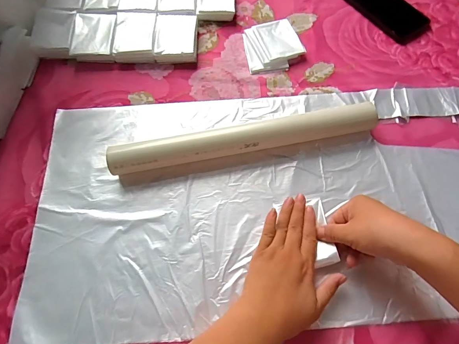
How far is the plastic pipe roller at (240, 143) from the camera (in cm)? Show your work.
Opposite edges: (107, 162), (377, 115)
Real span ≈ 37.3 cm
Span in the image = sqrt((377 - 107)^2 + (162 - 115)^2) = 274 px
Focal length ≈ 300 px
Depth = focal length * real span / span in the image = 300 * 37.3 / 274 = 40.8 cm
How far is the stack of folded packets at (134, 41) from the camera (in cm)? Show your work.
Opposite edges: (134, 12), (134, 63)
Real span ≈ 8.6 cm
Span in the image = 63 - 12 = 51 px
Depth = focal length * real span / span in the image = 300 * 8.6 / 51 = 50.6 cm
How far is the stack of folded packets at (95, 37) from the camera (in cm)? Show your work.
Opposite edges: (93, 13), (93, 61)
Real span ≈ 8.0 cm
Span in the image = 61 - 13 = 48 px
Depth = focal length * real span / span in the image = 300 * 8.0 / 48 = 50.0 cm
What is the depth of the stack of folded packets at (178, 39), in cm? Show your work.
Opposite edges: (175, 14), (175, 63)
Real span ≈ 8.2 cm
Span in the image = 63 - 14 = 49 px
Depth = focal length * real span / span in the image = 300 * 8.2 / 49 = 50.2 cm
